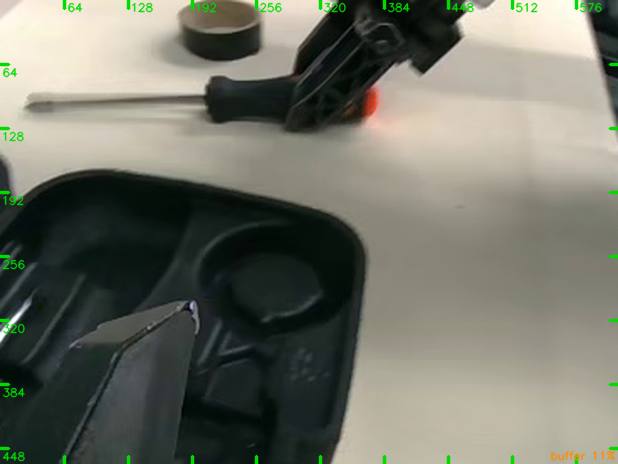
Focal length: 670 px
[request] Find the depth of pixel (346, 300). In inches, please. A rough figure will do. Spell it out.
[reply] nine inches
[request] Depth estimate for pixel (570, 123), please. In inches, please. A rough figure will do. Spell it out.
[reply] fourteen inches
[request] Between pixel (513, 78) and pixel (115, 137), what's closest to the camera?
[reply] pixel (115, 137)
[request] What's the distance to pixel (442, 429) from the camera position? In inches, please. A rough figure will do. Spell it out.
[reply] eight inches
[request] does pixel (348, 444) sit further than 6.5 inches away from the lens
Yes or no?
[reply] yes
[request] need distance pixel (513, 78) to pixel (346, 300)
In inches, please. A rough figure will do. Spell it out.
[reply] nine inches
